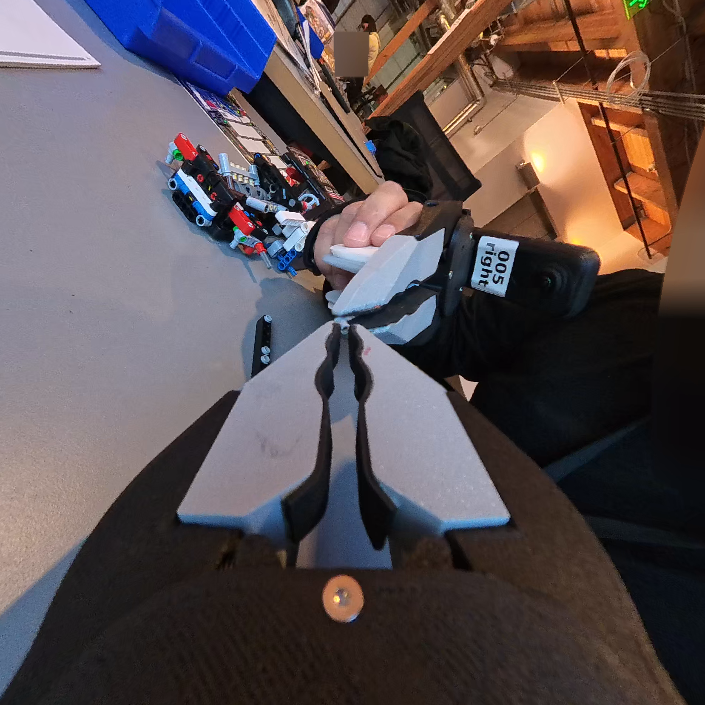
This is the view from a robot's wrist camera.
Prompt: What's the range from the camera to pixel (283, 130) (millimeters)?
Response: Approximately 623 millimeters

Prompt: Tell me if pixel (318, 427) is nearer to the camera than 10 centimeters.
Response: Yes

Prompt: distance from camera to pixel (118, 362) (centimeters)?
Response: Approximately 14.7 centimeters

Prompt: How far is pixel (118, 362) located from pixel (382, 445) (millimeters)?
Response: Approximately 129 millimeters

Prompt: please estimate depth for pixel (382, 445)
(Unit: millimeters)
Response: Approximately 79 millimeters

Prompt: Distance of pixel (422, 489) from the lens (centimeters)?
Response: Approximately 6.9 centimeters

